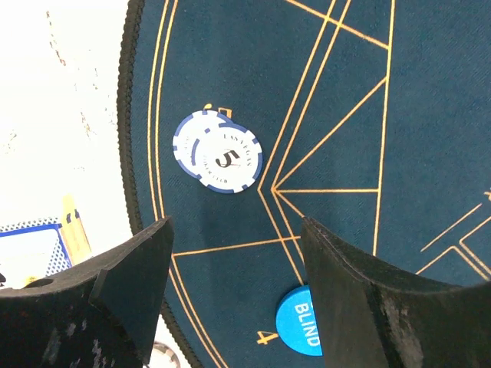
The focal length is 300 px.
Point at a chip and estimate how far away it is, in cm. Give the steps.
Location: (227, 151)
Edge pixels: (194, 141), (259, 174)
Apparent span = sqrt((259 - 194)^2 + (174 - 141)^2) = 73 px
Physical span: about 4.0 cm
Depth = focal length * physical span / apparent span = 300 * 4.0 / 73 = 16.4 cm
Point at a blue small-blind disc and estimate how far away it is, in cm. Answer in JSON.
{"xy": [297, 331], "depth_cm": 19.2}
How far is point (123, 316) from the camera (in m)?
0.092
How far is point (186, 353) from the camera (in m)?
0.213
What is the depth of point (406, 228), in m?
0.174
